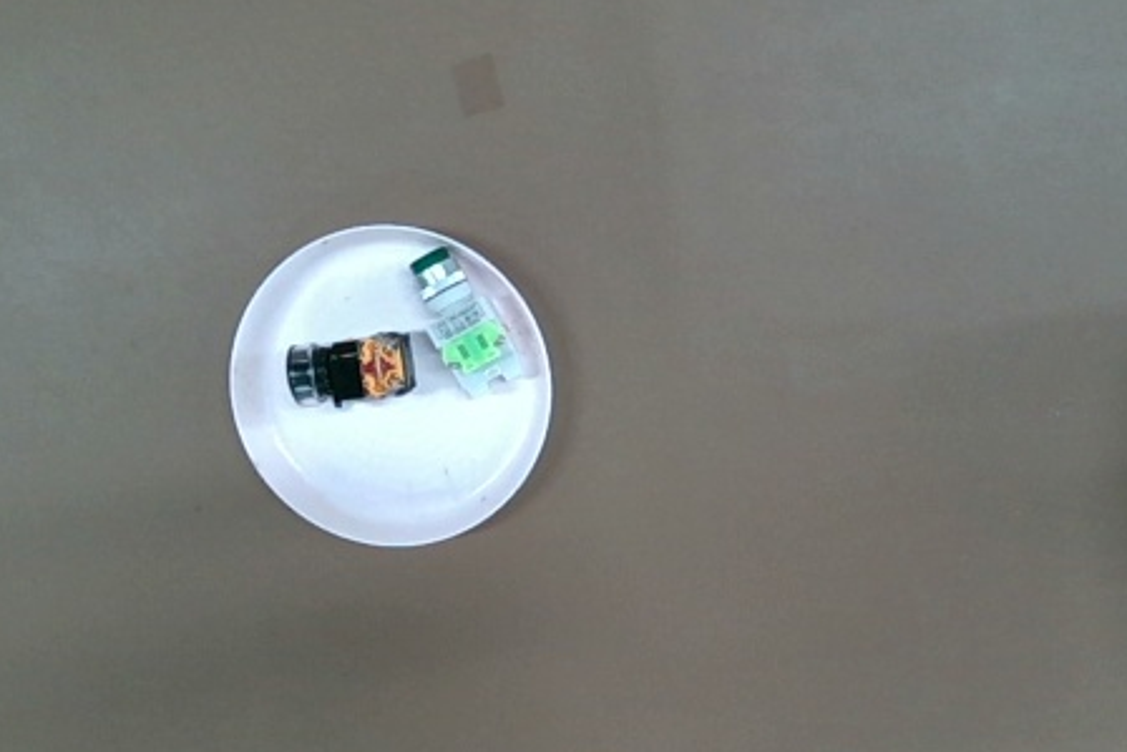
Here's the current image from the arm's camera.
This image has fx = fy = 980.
Q: How much is the width of the pink plate in cm? Answer in JSON.
A: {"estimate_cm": 18.7}
